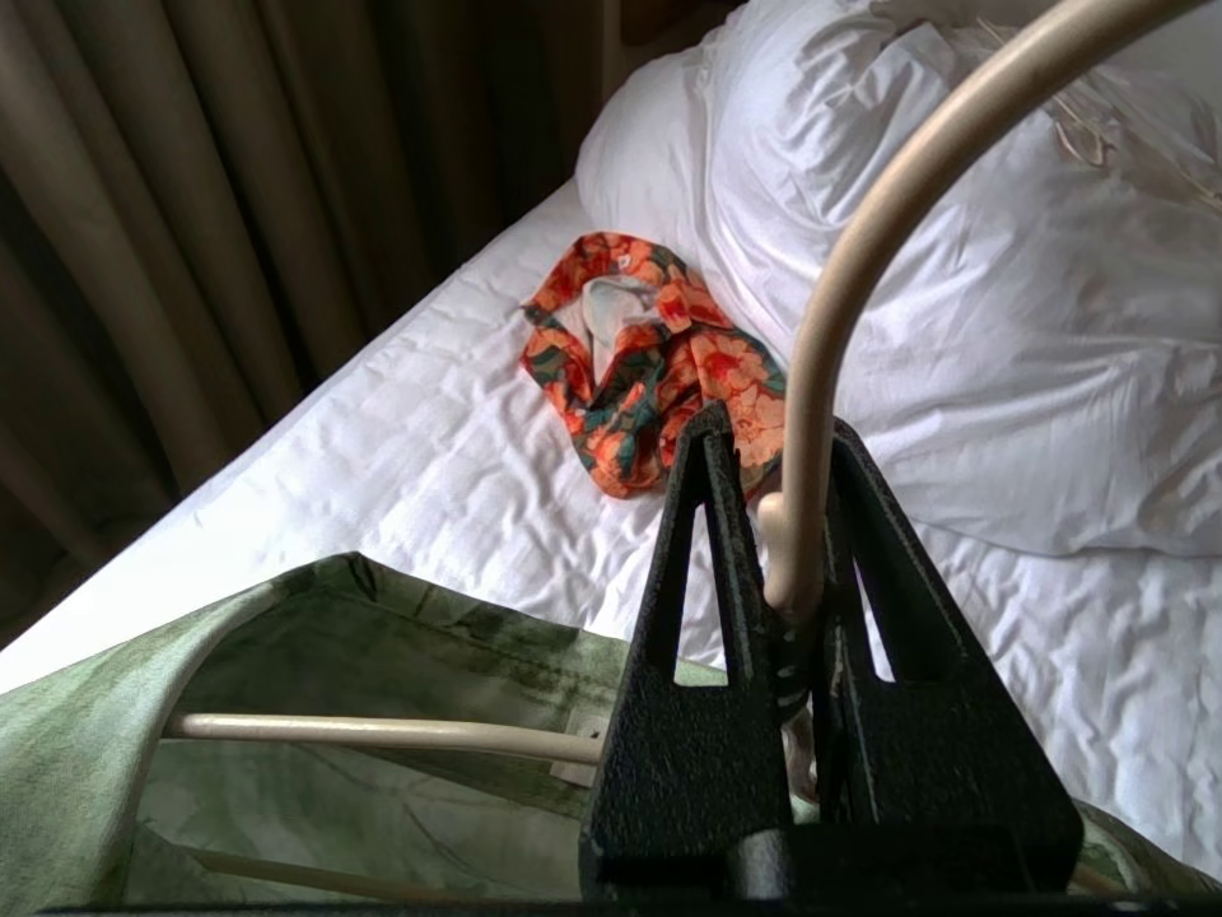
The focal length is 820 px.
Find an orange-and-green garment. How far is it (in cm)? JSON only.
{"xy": [651, 357], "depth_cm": 88.1}
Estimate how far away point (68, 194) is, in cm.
120.1
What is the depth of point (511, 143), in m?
1.957
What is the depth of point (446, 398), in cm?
97.6
